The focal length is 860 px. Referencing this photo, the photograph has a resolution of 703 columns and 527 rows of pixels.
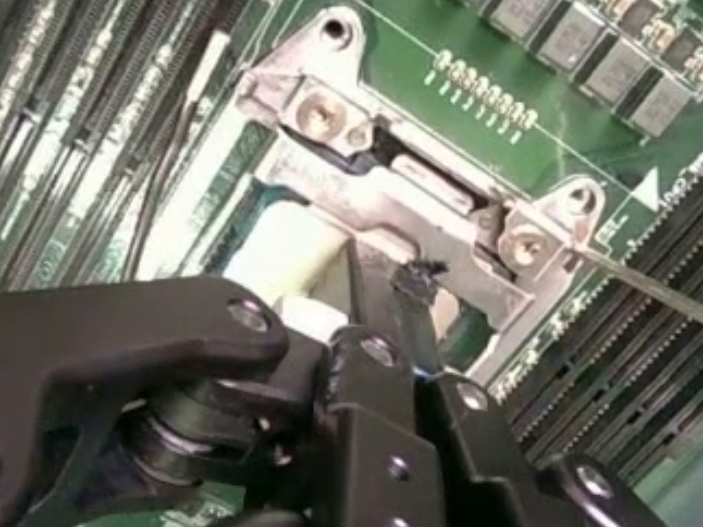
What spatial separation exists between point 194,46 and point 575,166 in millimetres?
73

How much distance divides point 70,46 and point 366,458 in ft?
0.324

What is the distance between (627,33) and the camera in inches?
6.16

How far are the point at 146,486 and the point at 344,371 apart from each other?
0.030m

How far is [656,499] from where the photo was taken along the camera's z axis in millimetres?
197

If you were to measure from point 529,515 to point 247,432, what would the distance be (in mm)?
37

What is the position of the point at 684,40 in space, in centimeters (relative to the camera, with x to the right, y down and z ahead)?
(5.8, -3.8, 15.6)

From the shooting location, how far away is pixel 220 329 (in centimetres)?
10.5

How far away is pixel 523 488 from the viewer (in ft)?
0.331

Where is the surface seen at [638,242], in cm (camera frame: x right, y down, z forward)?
(5.6, -0.4, 17.3)

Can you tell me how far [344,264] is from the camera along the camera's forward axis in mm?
154

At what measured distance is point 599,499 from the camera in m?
0.113

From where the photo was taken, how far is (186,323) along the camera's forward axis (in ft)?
0.337

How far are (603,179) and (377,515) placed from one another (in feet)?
0.343

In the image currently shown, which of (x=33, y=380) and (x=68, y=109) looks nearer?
(x=33, y=380)

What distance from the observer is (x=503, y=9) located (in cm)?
14.8

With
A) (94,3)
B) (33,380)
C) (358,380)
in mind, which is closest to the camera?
(33,380)

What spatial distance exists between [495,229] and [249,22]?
0.059 m

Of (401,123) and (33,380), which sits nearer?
(33,380)

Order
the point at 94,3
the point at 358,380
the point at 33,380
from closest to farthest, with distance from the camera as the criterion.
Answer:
the point at 33,380 < the point at 358,380 < the point at 94,3

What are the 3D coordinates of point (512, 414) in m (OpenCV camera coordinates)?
(0.035, 0.033, 0.185)

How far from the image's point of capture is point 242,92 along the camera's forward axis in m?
0.156

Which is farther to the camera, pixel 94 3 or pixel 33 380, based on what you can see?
pixel 94 3
